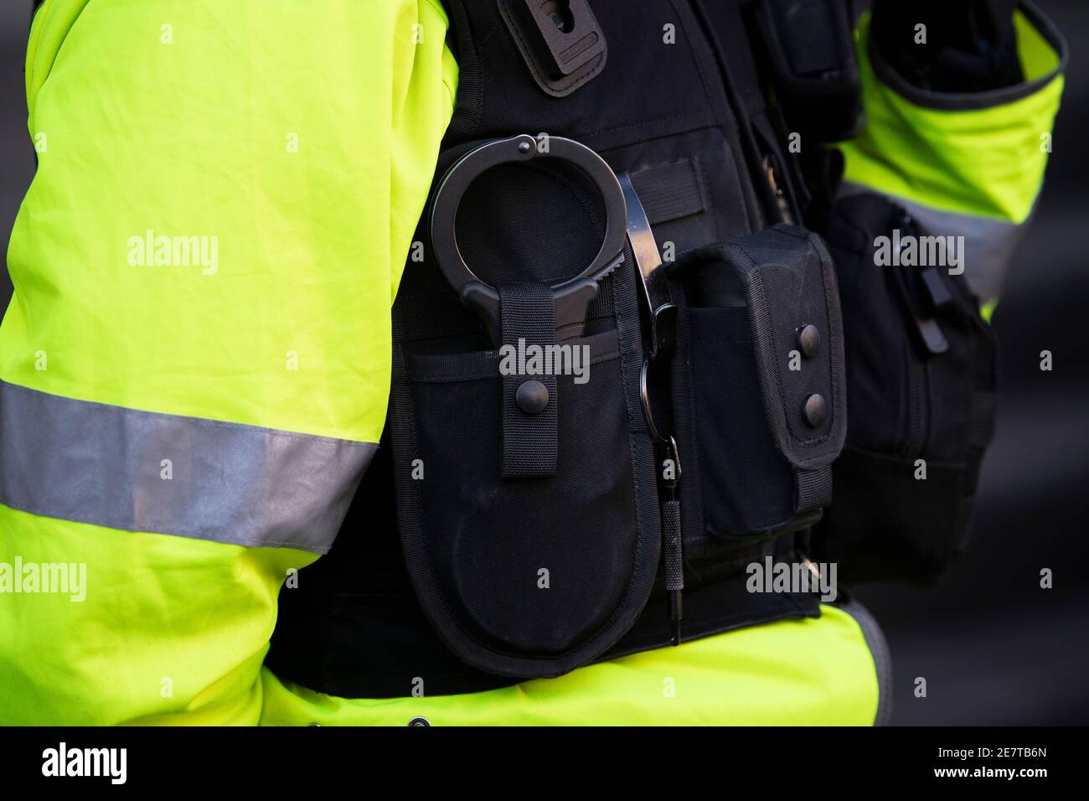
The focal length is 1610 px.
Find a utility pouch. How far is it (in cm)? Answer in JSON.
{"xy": [525, 442], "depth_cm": 60.7}
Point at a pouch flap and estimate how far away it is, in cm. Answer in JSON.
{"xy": [785, 338], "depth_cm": 64.6}
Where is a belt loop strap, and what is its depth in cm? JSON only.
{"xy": [521, 375], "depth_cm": 60.8}
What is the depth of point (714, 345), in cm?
64.8
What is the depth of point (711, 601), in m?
0.68
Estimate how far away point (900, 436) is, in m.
0.79
